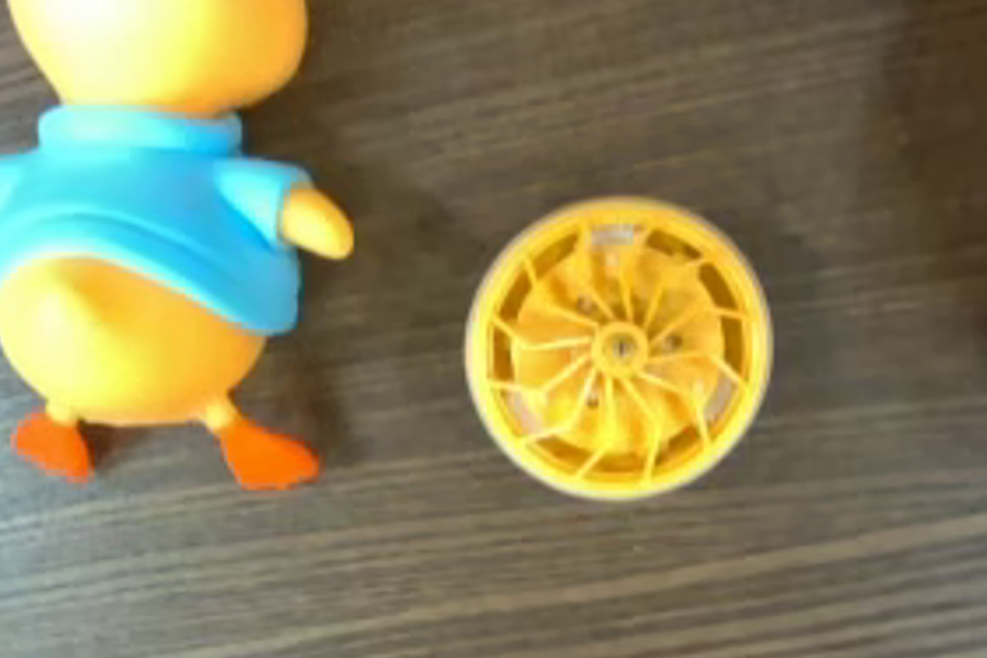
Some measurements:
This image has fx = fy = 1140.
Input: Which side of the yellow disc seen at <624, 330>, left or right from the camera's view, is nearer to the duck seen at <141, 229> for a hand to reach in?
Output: Left.
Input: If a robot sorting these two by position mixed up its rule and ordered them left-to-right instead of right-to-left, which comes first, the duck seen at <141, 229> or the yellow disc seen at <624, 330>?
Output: The duck.
